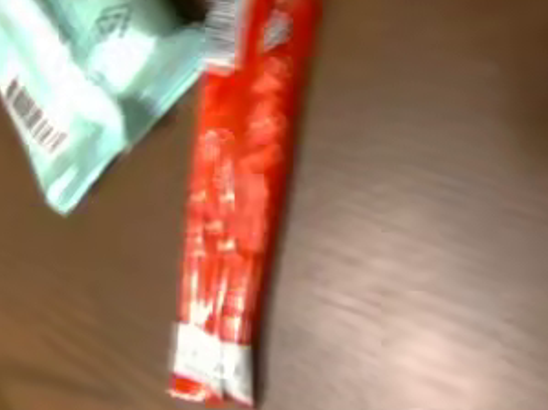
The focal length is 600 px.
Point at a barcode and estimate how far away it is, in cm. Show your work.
Position in the image: (41, 130)
Edges: (5, 89), (58, 147)
Apparent span = √((58 − 5)² + (147 − 89)²) = 79 px
True span ≈ 2.4 cm
Distance = focal length × true span / apparent span = 600 × 2.4 / 79 = 18.2 cm
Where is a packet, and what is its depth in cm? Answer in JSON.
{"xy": [90, 48], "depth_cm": 16.9}
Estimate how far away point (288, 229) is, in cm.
18.0
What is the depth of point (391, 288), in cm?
16.9
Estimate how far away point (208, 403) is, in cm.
22.1
